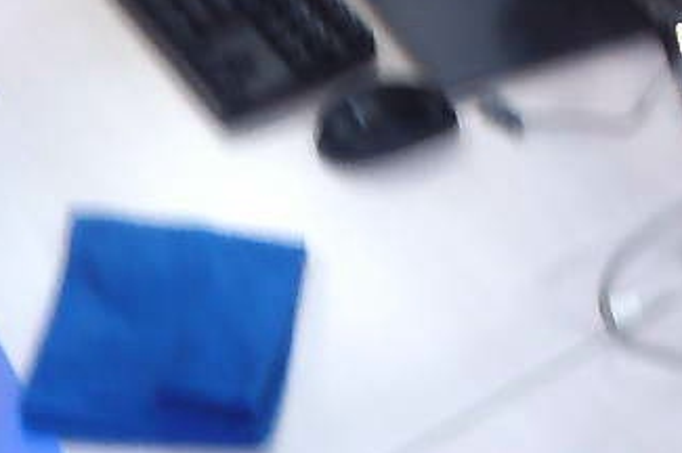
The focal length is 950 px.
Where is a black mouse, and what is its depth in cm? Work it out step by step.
Pixel: (370, 124)
Opposite edges: (317, 140), (446, 97)
Size in pixels = √((446 − 317)² + (140 − 97)²) = 136 px
Real size ≈ 10.6 cm
Distance from the camera = focal length × real size ÷ size in pixels = 950 × 10.6 ÷ 136 = 74.0 cm
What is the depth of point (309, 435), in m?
0.586
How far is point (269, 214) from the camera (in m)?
0.666
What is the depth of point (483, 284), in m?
0.662
